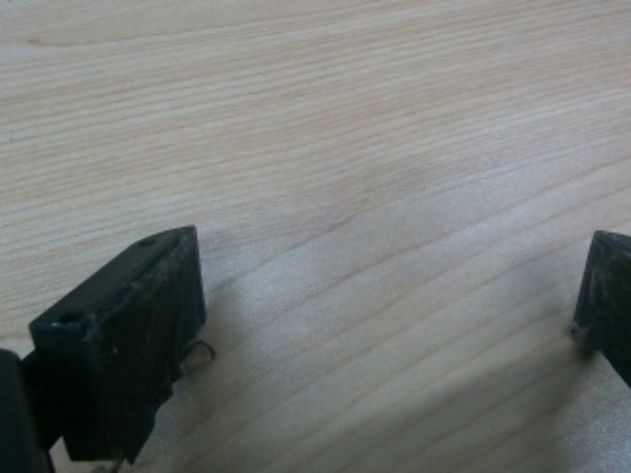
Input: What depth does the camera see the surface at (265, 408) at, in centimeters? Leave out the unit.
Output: 10
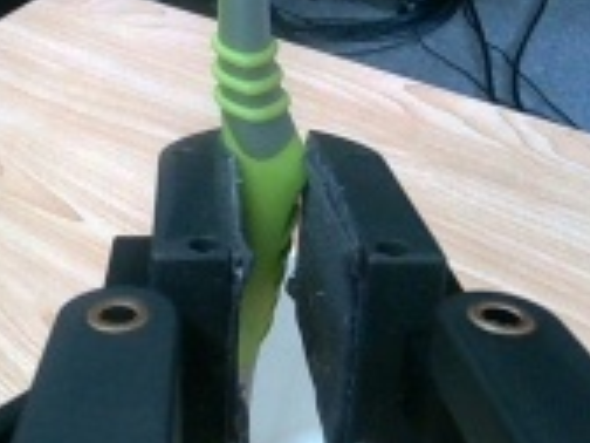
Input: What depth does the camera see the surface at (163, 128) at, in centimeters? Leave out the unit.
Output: 45
